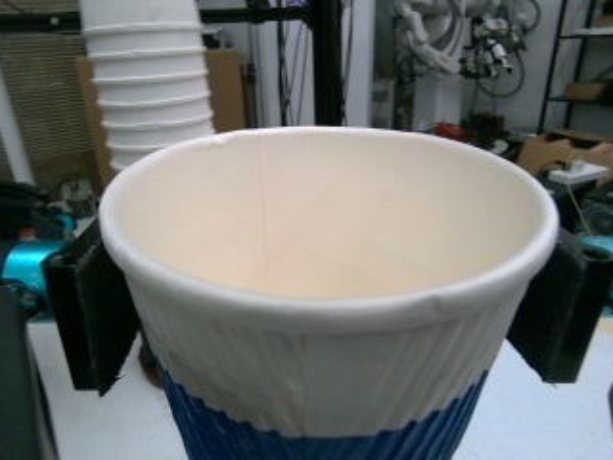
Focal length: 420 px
Input: depth of the spot at (236,43)
(A) 3.66 metres
(B) 2.13 metres
(C) 6.28 metres
(D) 10.79 metres
Output: B
Input: Find the depth of the spot at (171,112).
(A) 0.05 metres
(B) 0.27 metres
(C) 0.16 metres
(D) 0.09 metres
Output: B
Input: is the spot at (56,391) behind the spot at (171,87) depth-wise
(A) No
(B) Yes
Output: B
Input: Would the spot at (470,229) be more than 0.19 metres from the camera in this shot?
(A) No
(B) Yes
Output: A
